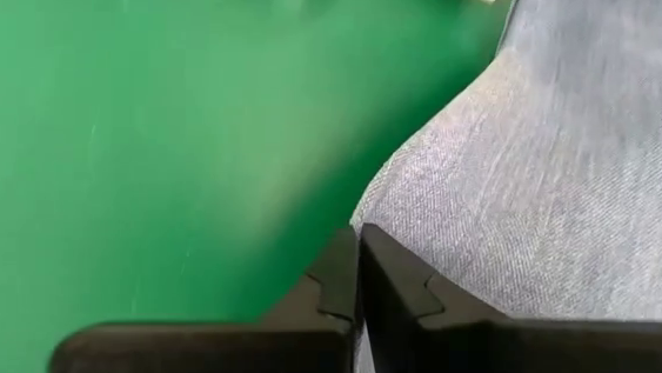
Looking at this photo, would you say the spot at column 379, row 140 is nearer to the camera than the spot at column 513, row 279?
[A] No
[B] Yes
A

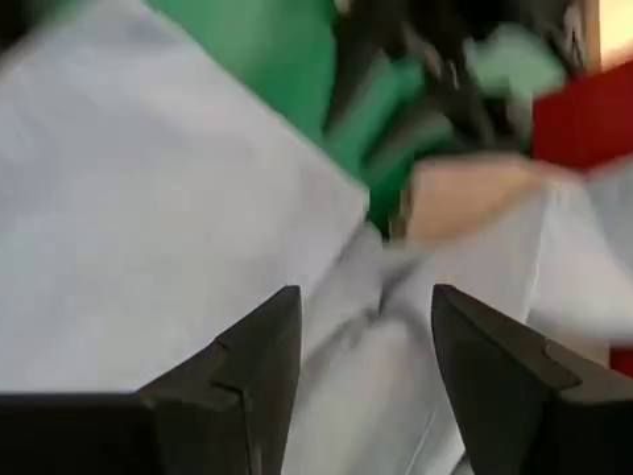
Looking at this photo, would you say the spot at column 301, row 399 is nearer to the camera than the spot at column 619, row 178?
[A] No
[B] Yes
B

